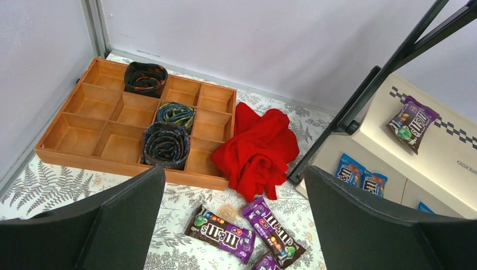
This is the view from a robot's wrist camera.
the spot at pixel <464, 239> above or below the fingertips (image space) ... below
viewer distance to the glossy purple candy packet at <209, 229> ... 43.7 cm
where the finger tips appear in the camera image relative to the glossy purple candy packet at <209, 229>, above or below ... above
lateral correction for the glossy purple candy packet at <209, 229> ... left 5.2 cm
